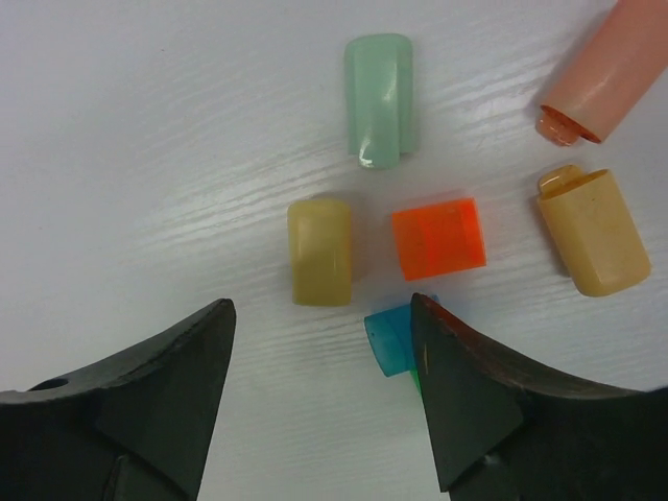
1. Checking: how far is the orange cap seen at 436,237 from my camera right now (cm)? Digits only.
15.1
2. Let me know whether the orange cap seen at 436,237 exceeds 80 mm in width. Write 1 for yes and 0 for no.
0
